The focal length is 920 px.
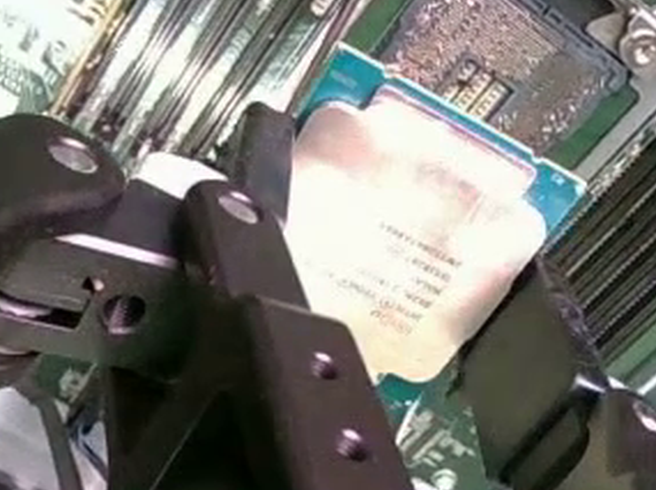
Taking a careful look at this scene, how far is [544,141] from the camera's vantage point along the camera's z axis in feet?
0.738

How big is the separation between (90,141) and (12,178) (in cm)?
1.6

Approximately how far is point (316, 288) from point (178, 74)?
0.088 meters

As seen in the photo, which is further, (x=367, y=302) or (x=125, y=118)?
(x=125, y=118)

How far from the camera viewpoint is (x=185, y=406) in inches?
3.80

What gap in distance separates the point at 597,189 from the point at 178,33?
11.0 cm

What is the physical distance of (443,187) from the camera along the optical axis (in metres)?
0.146

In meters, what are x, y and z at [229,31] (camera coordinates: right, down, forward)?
(-0.023, -0.049, 0.213)

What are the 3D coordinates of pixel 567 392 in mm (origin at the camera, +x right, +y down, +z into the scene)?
(34, 21, 129)

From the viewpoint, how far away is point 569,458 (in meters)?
0.121

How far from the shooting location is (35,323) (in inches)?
4.08

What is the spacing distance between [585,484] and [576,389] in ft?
0.063

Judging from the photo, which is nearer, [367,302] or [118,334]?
[118,334]

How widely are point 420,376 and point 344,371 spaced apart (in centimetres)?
7.7

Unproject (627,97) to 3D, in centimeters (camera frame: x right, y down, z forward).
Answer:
(7.2, -3.5, 22.1)

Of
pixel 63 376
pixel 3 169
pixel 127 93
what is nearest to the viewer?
pixel 3 169

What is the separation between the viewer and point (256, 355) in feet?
0.282

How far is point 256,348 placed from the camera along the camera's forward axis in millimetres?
87

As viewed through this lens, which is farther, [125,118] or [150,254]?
[125,118]

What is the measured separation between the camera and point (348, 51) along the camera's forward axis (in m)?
0.139

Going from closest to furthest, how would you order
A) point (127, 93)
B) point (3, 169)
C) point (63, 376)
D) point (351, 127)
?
point (3, 169) → point (351, 127) → point (127, 93) → point (63, 376)

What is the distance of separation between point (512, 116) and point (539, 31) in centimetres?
2.1

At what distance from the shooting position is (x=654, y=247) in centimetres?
23.9
